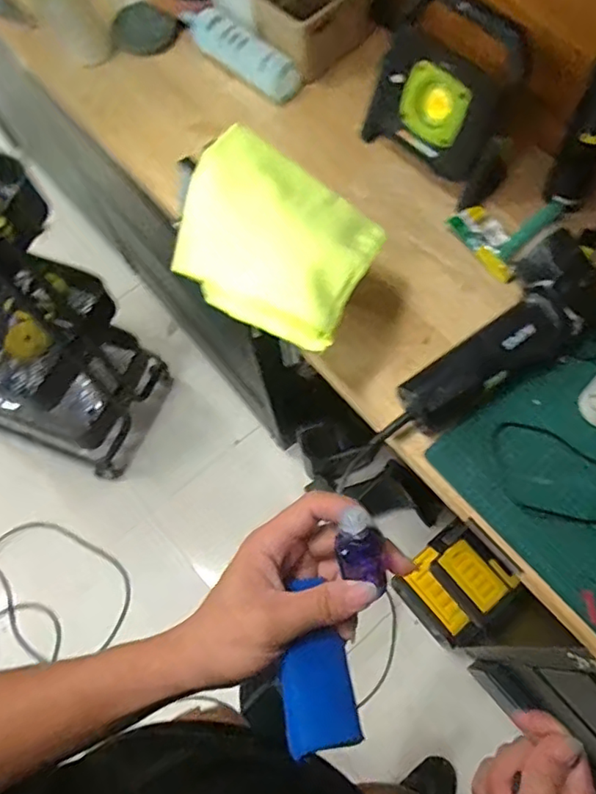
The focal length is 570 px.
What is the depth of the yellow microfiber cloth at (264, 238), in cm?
59.9
